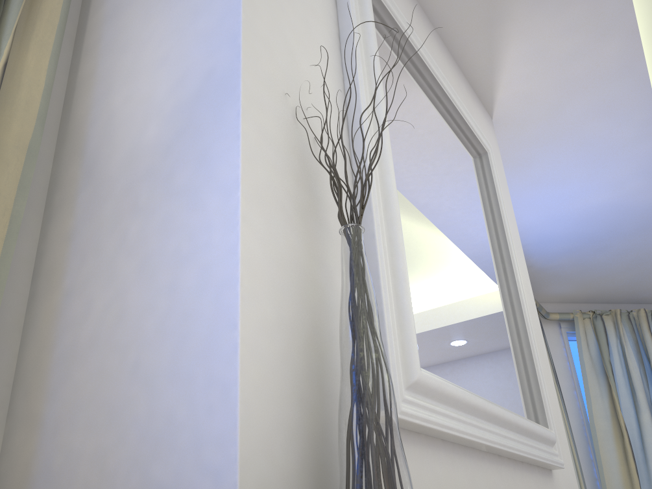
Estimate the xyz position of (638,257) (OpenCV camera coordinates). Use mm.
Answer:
(1721, 70, 3159)

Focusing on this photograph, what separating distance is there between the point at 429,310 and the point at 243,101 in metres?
0.46

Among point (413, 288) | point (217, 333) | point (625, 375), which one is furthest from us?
point (625, 375)

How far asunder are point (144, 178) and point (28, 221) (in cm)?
23

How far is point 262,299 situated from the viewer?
583 millimetres

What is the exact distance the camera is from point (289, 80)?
794 millimetres

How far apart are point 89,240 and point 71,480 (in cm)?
30

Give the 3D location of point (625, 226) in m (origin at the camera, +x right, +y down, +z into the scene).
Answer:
(1.48, -0.09, 2.84)

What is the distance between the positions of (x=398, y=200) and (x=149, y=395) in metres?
0.55

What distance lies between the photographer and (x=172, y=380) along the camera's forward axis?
22.2 inches

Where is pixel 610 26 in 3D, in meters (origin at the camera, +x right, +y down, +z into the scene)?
(0.85, -0.65, 1.75)

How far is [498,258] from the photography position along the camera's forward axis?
1470 millimetres

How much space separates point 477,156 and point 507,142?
644mm

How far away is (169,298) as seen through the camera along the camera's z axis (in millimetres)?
614

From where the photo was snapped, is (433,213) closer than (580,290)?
Yes

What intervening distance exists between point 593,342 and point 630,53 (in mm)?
2162

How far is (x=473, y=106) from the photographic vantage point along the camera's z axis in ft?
6.12

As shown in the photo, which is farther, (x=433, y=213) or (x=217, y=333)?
(x=433, y=213)

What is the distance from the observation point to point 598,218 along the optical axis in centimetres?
275

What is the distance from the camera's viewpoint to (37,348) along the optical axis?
73 centimetres

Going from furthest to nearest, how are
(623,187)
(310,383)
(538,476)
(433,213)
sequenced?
(623,187), (538,476), (433,213), (310,383)

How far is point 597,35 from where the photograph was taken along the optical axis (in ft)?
5.82

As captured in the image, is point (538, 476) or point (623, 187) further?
point (623, 187)
